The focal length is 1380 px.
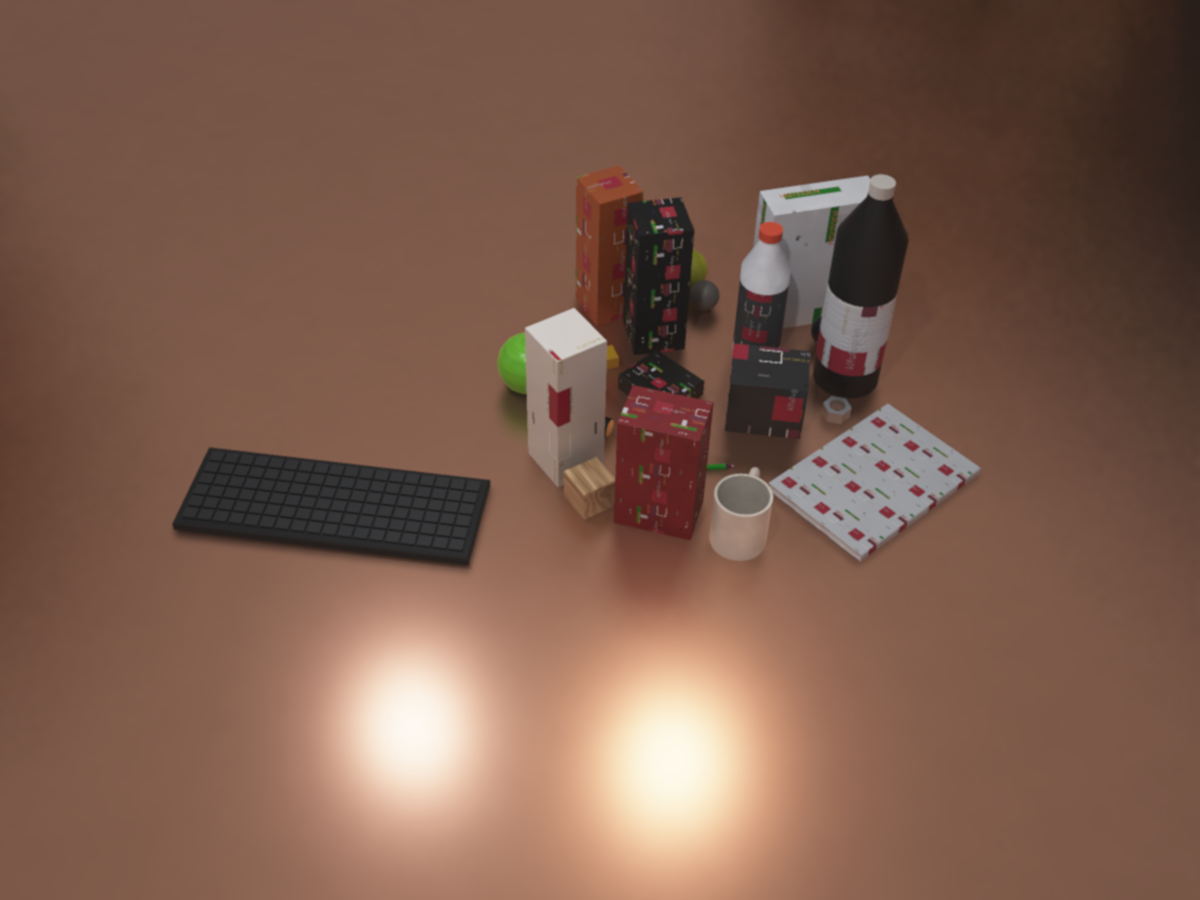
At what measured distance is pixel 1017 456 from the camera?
5.775 feet

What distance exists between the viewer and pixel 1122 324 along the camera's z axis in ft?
6.392

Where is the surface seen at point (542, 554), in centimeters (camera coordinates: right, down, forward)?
(-6.8, 12.3, 163.2)

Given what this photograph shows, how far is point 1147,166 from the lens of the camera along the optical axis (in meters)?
2.228

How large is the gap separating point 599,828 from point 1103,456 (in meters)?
0.833

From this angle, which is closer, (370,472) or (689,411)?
(689,411)

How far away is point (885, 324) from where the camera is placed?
1.756 metres

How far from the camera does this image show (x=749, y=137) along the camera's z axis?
2268 millimetres

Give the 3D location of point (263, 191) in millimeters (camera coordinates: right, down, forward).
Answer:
(-520, -399, 2138)

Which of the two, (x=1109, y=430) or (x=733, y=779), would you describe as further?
(x=1109, y=430)

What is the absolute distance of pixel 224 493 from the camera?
1.673 m

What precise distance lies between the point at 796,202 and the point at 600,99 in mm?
657

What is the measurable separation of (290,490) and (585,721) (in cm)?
47.7

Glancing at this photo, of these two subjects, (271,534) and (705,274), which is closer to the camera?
(271,534)

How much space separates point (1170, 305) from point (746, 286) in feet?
2.142

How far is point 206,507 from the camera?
165.4cm

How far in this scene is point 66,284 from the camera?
1970 millimetres

